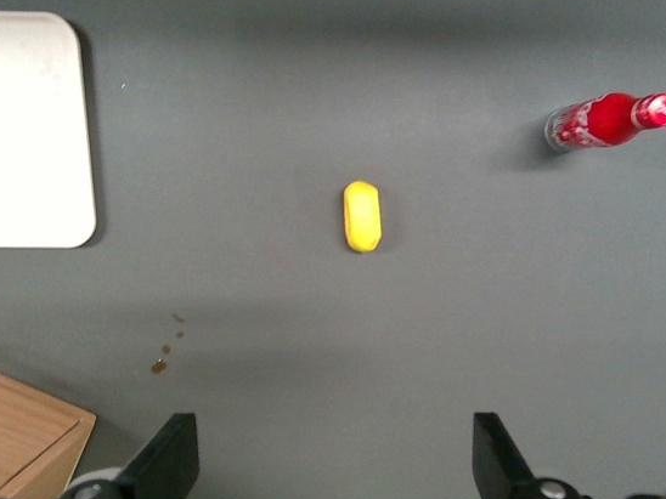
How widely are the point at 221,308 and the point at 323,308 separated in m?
0.129

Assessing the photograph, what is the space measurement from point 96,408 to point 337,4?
59.1 cm

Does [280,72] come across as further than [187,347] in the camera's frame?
No

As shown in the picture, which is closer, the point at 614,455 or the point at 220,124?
the point at 220,124

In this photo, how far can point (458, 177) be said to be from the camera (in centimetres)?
56.0

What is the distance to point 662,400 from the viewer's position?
595 mm

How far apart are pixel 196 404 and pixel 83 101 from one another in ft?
1.308

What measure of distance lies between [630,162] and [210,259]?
52.7cm

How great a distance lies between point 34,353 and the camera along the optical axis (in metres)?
0.618

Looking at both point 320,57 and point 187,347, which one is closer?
point 320,57

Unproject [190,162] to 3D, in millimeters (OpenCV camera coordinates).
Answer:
(-170, -104, 572)

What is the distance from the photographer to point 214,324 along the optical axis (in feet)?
1.978

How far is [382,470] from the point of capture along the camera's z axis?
0.627m

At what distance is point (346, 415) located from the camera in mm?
616

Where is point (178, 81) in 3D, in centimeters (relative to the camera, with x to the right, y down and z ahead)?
(-17.9, -19.5, 55.7)

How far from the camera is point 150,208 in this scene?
1.912 ft

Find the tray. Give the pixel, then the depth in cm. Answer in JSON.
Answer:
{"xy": [20, 126], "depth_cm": 57.3}

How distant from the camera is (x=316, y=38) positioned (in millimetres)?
543
